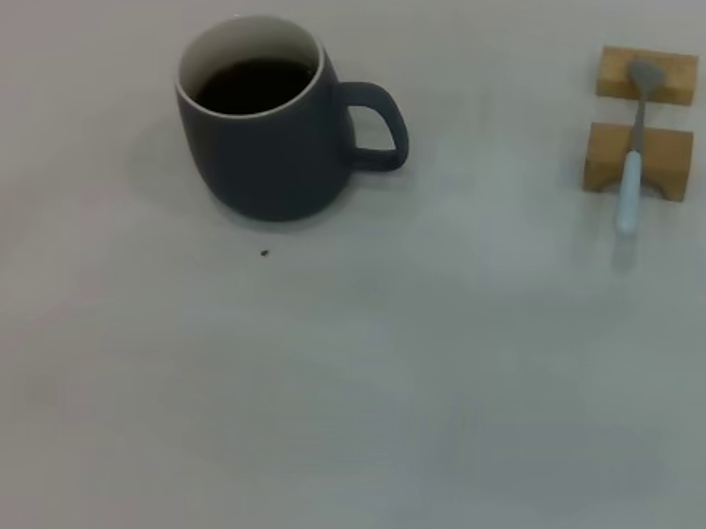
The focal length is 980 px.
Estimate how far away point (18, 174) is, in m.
0.614
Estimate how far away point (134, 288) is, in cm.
57.2
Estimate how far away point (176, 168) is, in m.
0.615
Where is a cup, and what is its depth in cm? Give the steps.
Pixel: (267, 150)
Edge pixels: (193, 159), (338, 79)
Size in pixels = sqrt((338 - 193)**2 + (159 - 79)**2) = 166 px
Real size ~ 9.5 cm
Depth = focal length * real size / size in pixels = 980 * 9.5 / 166 = 56.1 cm
